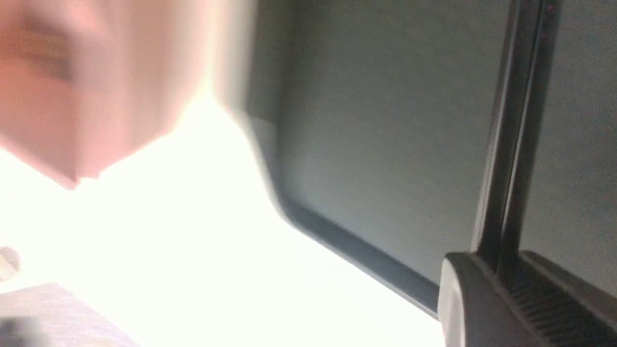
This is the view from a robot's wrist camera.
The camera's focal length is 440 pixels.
(1) how far is it the black tray at (376, 145) to pixel (473, 276)
In centimeters, please. Just the number.
Solution: 20.5
(2) Say the depth of the black tray at (376, 145). In centimeters, please. Just the number.
Solution: 29.7
(3) Is pixel (571, 243) in excess of 40 centimetres from the lens? Yes or no?
Solution: No.
(4) How far does pixel (455, 317) lie from the point of view of this shot? In centimeters, please. Just the number.
Solution: 8.9
(5) Measure pixel (301, 89) to pixel (453, 205), straight line. In centimeters, please. Just the number.
Solution: 13.5
(6) Which is at a greater distance from the camera, pixel (601, 270) or pixel (493, 324)?
Solution: pixel (601, 270)
(7) In three-dimensional space, how far apart are pixel (601, 270) and pixel (455, 317)? In centimeters, please. Just the number.
Solution: 19.2
